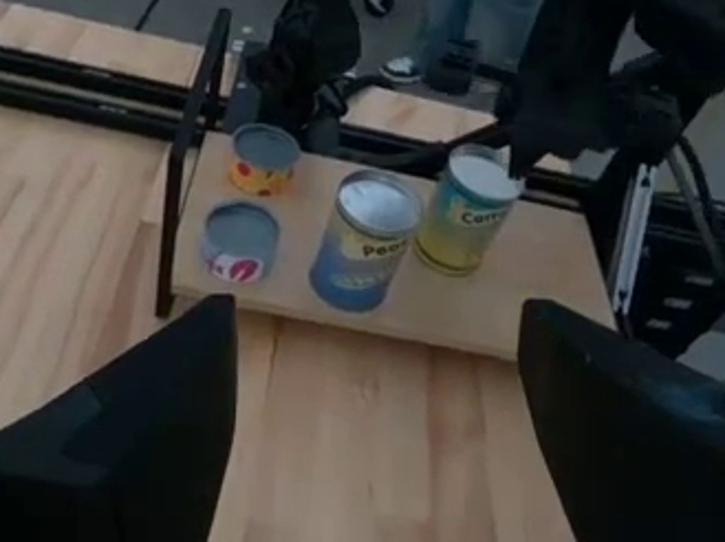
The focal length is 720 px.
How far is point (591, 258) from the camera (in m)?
0.707
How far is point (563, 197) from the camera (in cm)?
81.1
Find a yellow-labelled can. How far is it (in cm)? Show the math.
Position in the image: (468, 217)
Endpoints: (438, 267), (496, 151)
Size in pixels = sqrt((496 - 438)^2 + (267 - 151)^2) = 130 px
Actual size ≈ 11.5 cm
Distance = focal length * actual size / size in pixels = 720 * 11.5 / 130 = 63.7 cm
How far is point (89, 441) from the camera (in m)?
0.063
